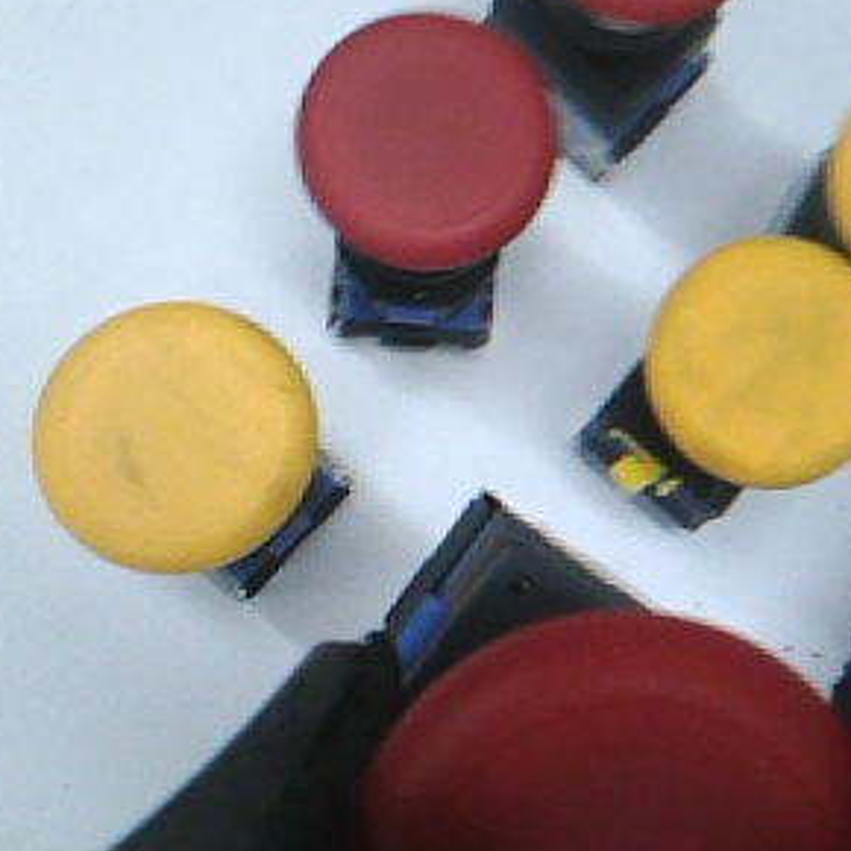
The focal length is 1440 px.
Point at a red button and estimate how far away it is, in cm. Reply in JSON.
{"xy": [426, 118], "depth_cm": 21.0}
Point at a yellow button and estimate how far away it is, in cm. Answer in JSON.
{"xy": [174, 421], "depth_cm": 20.0}
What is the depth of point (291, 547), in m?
0.250
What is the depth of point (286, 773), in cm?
9.9
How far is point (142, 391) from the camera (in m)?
0.200
